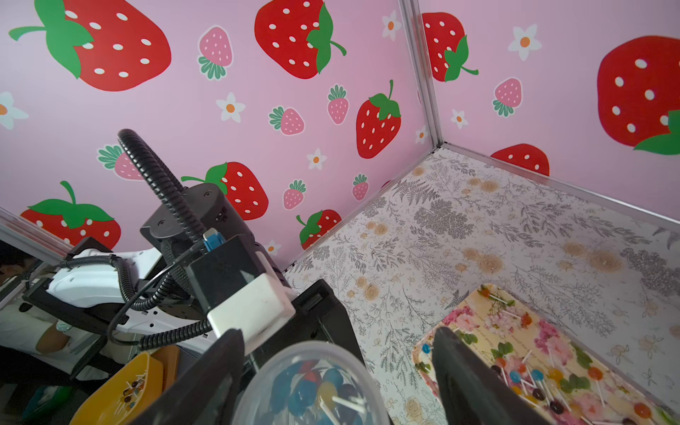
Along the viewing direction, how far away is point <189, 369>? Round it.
Somewhere near 7 cm.
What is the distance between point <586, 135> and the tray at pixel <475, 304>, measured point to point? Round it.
~38 cm
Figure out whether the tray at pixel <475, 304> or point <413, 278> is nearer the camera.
The tray at pixel <475, 304>, it seems.
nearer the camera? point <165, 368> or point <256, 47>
That would be point <256, 47>.
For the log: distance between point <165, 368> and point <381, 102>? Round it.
99 cm
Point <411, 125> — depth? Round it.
That's 82 cm.
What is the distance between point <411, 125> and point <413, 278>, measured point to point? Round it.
Estimated: 50 cm.
